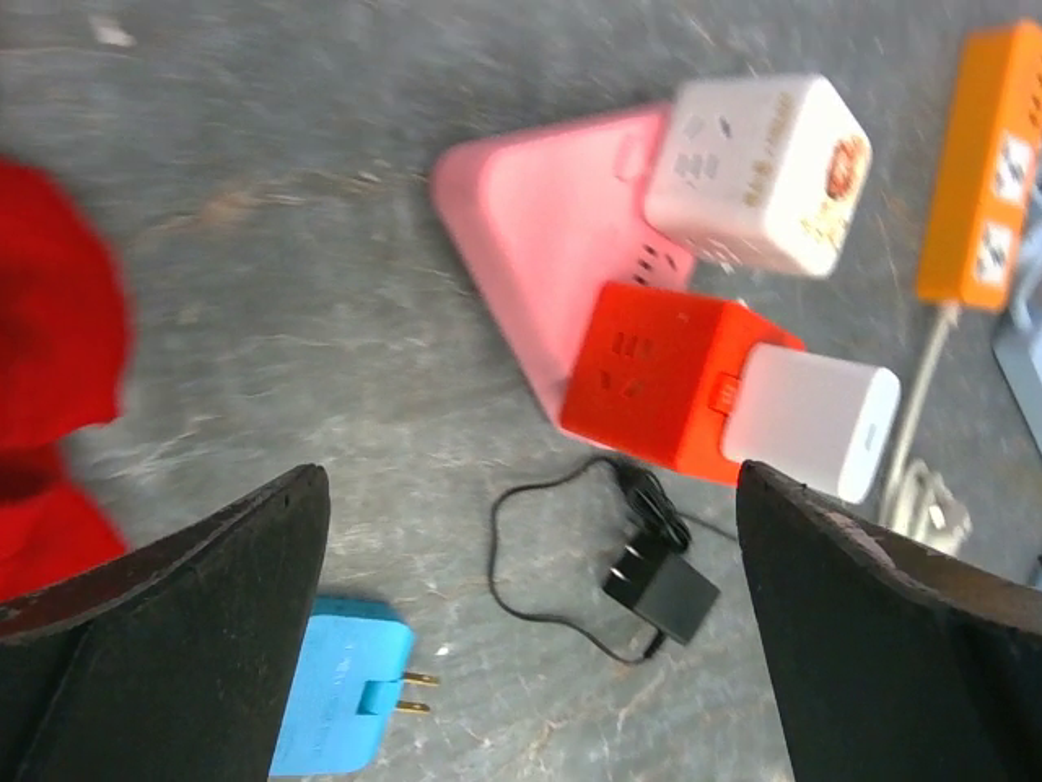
Which direction, left or right, would the white cube socket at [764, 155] need to go to end up on the other side of the blue plug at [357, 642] as seen by the camera?
Answer: Left.
If I drag the black adapter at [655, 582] straight away from the blue plug, which way does it move in the image, right or left?
Answer: Right.
Ranking the objects by how close they appear to the image's bottom edge, closest first, does the black adapter rank above the white cube socket?
Answer: Yes.
To push the white cube socket off the nearer of the photo's left and right edges, which side of it do I poke, right or left?
Answer: Left.
